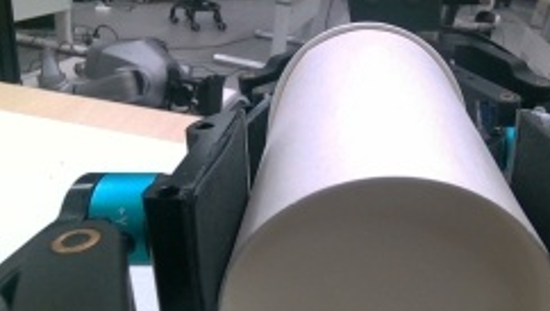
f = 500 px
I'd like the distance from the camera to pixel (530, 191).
95mm.
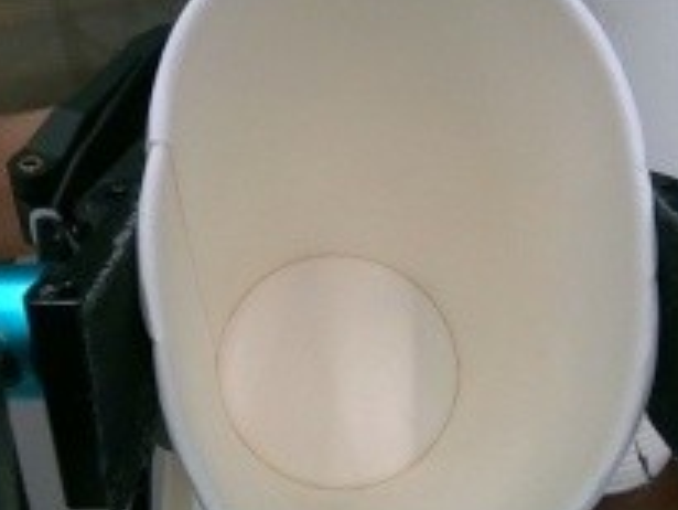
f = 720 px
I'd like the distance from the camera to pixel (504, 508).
98mm.
